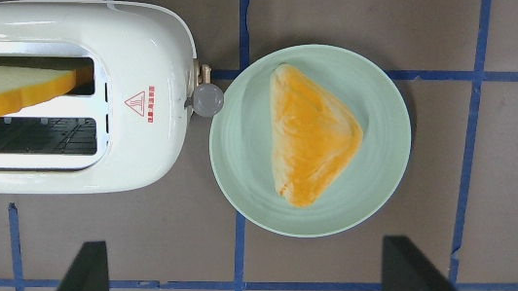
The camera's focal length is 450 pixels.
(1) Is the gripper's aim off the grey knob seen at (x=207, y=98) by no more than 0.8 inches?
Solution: no
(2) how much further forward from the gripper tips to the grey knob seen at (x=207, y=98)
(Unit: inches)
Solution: The grey knob seen at (x=207, y=98) is 6 inches ahead.
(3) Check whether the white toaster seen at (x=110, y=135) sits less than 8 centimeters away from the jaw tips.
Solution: no
